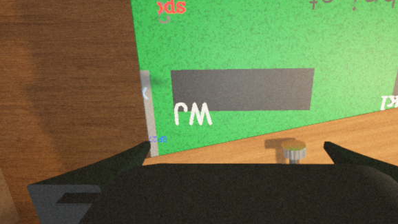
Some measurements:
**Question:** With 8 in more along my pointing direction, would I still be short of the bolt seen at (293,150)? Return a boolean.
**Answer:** False

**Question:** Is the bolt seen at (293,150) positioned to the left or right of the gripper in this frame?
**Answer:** right

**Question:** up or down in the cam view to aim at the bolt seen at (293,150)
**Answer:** down

